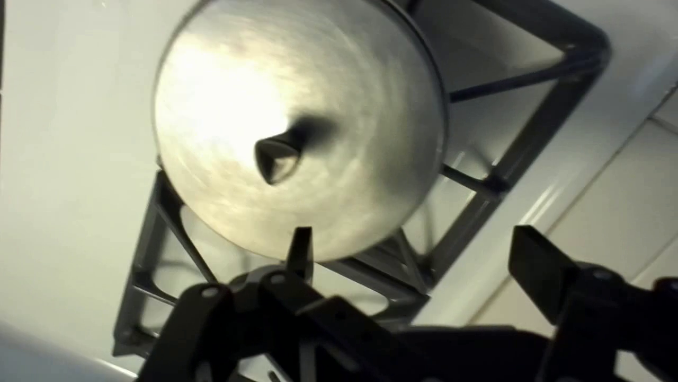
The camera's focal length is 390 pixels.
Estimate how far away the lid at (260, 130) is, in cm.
20.6
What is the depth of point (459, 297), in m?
0.346
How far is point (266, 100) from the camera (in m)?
0.195
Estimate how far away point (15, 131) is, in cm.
33.4
